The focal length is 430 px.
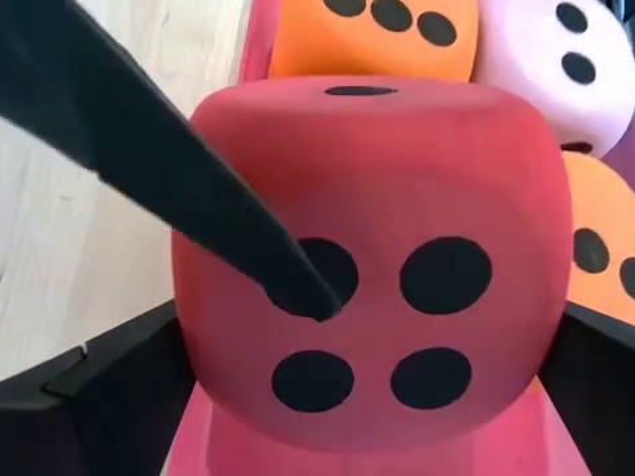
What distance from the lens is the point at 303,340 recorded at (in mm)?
81

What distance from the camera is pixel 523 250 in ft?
0.246

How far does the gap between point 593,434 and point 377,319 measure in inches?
1.89

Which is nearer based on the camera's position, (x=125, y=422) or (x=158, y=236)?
(x=125, y=422)

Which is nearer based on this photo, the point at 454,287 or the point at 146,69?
the point at 454,287

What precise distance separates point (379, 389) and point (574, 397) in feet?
0.132

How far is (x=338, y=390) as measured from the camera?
3.39 inches

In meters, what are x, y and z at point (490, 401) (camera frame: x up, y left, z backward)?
(-0.035, -0.037, -0.090)

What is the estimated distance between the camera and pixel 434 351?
8.3 cm

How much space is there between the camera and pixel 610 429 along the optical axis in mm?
77

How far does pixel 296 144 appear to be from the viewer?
69 mm

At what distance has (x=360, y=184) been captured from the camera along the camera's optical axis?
2.73 inches

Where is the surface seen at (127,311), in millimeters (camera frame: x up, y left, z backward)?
(-31, 81, -186)

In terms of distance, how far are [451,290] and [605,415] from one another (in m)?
0.038

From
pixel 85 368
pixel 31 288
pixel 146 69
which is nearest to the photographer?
pixel 85 368

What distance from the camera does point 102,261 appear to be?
190mm

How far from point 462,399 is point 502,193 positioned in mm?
45

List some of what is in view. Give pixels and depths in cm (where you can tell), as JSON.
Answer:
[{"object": "red die", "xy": [364, 251], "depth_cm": 7.3}, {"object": "pale pink die", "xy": [570, 60]}]
